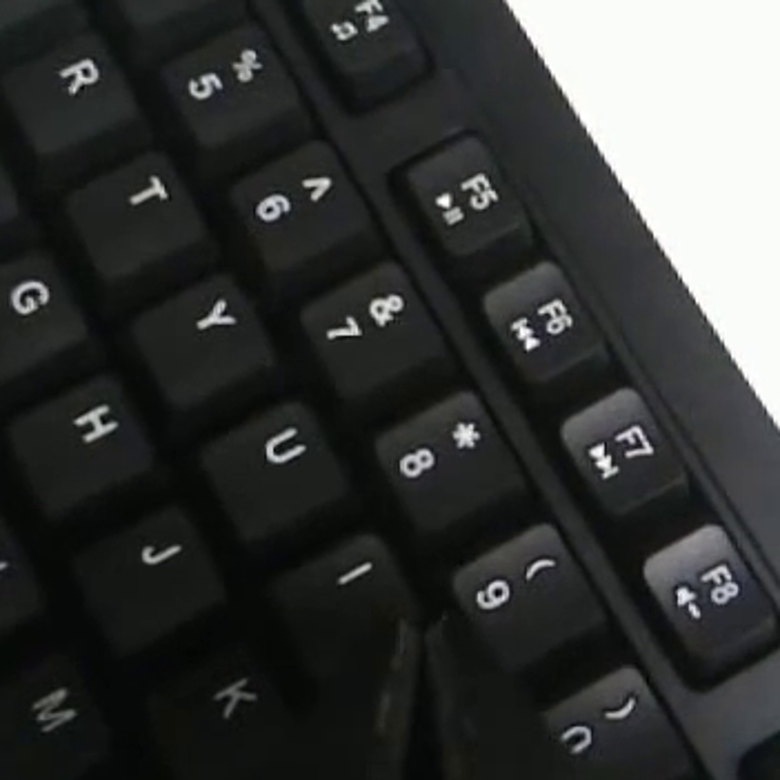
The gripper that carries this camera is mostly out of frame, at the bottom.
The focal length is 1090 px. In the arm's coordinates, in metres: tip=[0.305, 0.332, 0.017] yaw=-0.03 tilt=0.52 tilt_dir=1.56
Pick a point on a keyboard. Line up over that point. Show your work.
Keyboard: pixel (181, 327)
Spot straight below the gripper: (418, 750)
Gap right in the image ≈ -0.031 m
Gap up in the image ≈ 0.050 m
Image right, in the arm's axes = (cos(yaw), sin(yaw)) = (cos(-0.03), sin(-0.03)) = (1.000, -0.030)
Image up, in the arm's axes = (-sin(yaw), cos(yaw)) = (0.030, 1.000)
Move = gap right · image right + gap up · image up = -0.031 · (1.000, -0.030) + 0.050 · (0.030, 1.000) = (-0.029, 0.051) m
Goal = tip + move = (0.305, 0.332) + (-0.029, 0.051) = (0.276, 0.383) m
Length of the move = √((-0.029)² + 0.051²) = 0.059 m
Lined up already (within 0.02 m)? 0.059 ≥ 0.02, so no
